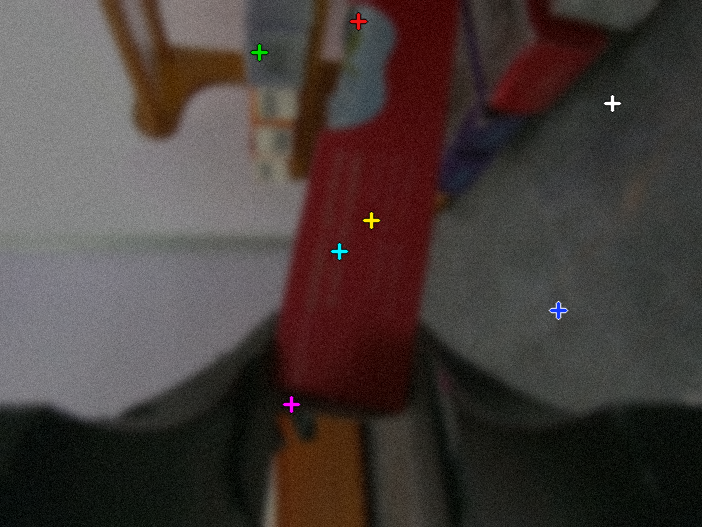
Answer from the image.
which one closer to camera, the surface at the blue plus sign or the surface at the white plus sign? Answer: The surface at the white plus sign sits closer.
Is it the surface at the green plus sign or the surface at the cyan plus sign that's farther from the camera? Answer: the surface at the green plus sign
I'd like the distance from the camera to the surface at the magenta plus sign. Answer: That's 12.8 cm.
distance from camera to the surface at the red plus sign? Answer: Looks like 14.6 cm.
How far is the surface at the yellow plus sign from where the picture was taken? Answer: It's 12.8 cm away.
